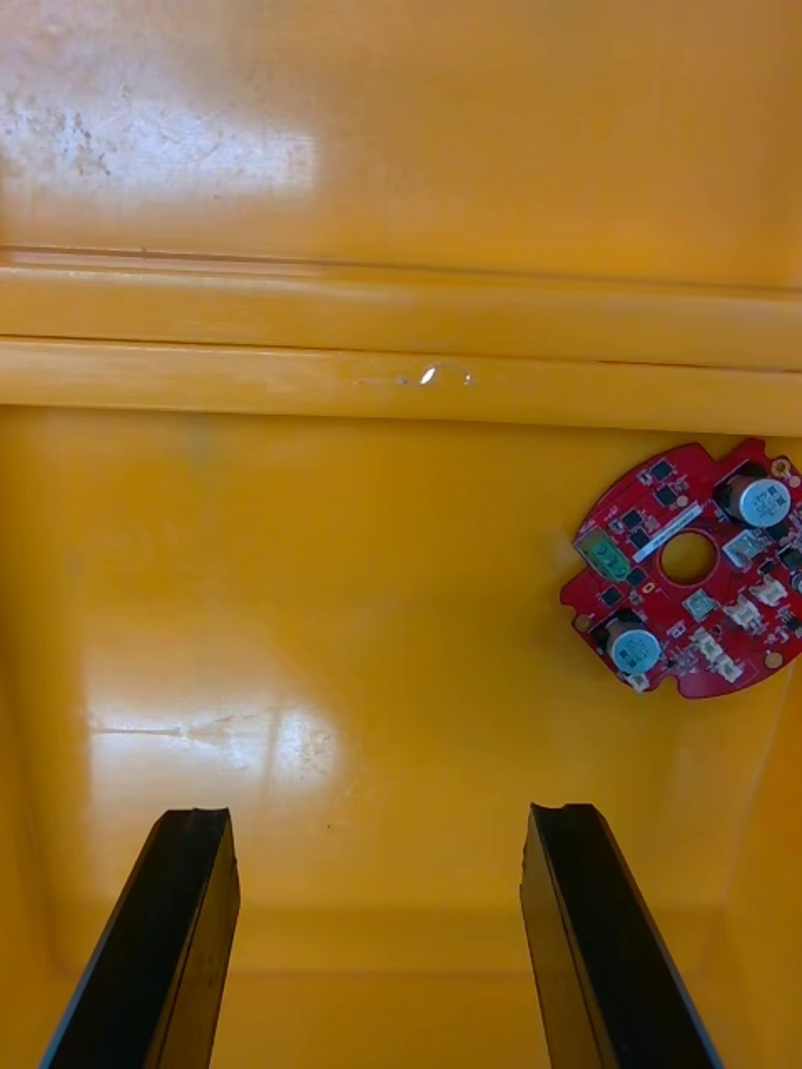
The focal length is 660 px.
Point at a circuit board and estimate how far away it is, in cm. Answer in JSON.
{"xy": [751, 613], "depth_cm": 22.2}
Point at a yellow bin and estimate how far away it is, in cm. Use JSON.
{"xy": [308, 406], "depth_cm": 15.0}
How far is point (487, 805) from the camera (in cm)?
27.1
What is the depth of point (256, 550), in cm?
23.1
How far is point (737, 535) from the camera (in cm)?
22.4
